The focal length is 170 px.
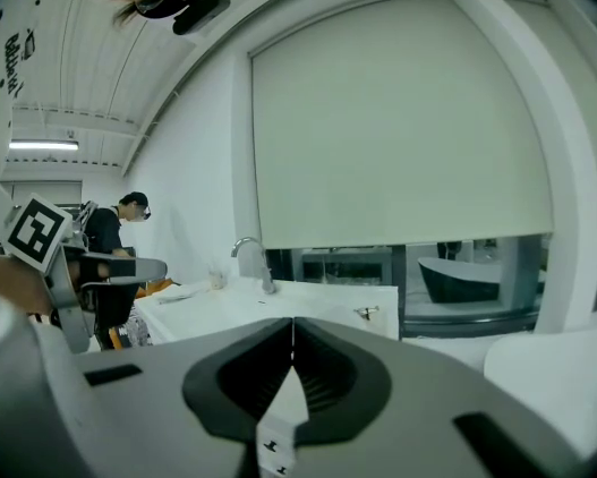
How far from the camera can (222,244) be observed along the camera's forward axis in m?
0.907

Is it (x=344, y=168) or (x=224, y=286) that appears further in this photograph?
(x=224, y=286)

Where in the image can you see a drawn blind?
(395,121)

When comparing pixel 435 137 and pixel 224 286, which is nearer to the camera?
pixel 435 137

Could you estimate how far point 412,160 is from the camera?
54.7cm

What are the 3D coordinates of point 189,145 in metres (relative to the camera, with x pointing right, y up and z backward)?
(-0.799, 0.680, -1.020)

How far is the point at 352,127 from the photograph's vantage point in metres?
0.635

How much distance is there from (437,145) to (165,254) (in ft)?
6.897

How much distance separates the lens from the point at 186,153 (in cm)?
105.3

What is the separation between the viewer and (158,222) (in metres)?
1.468

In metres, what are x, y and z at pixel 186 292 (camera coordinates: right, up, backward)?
(-0.565, -0.279, -0.756)

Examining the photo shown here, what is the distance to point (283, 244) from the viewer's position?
0.924m

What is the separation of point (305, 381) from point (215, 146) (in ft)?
3.641

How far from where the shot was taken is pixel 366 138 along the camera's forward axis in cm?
61.9

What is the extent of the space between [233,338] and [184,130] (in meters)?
1.614

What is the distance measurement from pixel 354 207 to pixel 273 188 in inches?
17.38

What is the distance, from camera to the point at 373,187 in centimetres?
64.7

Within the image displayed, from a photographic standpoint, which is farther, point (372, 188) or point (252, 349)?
point (372, 188)
